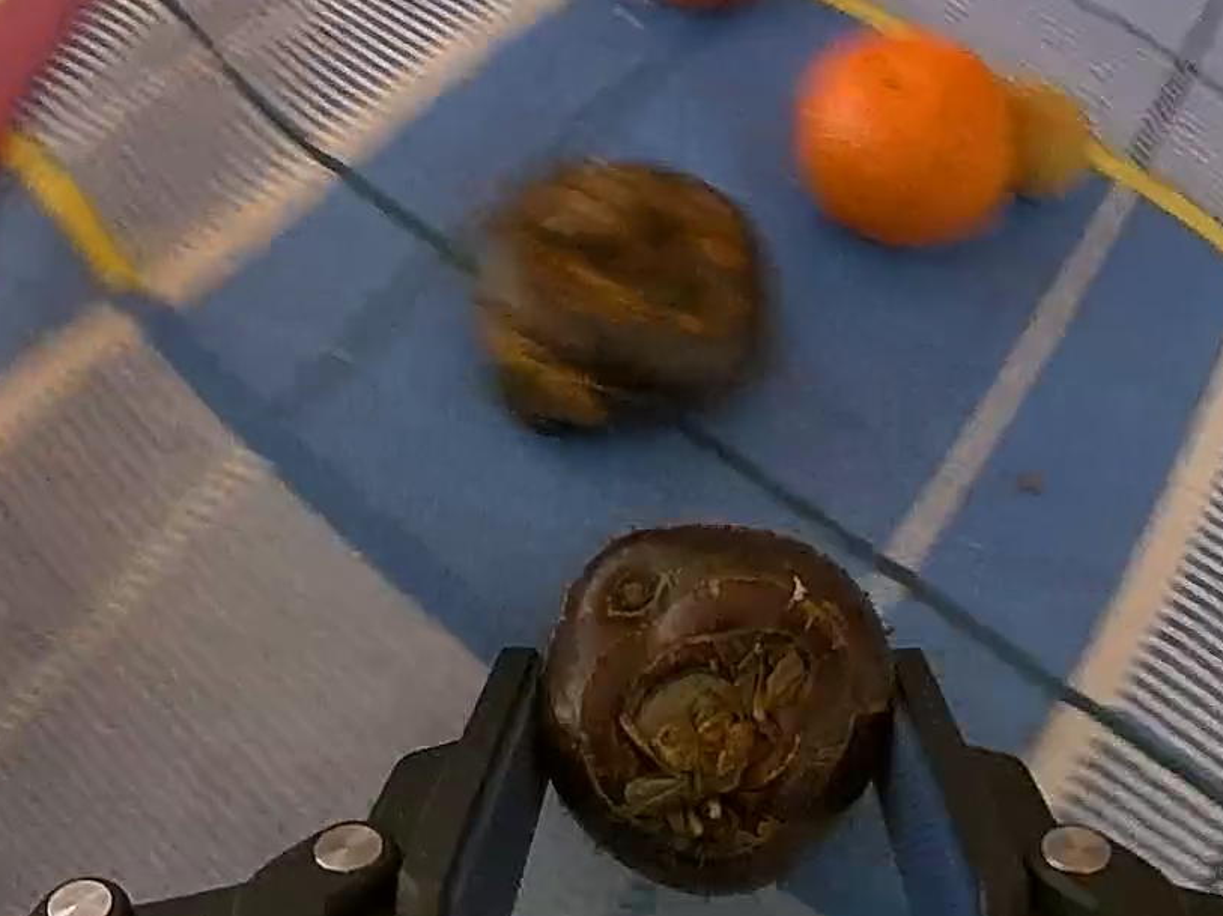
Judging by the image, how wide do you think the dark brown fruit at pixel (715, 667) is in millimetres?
It's about 41 millimetres across.
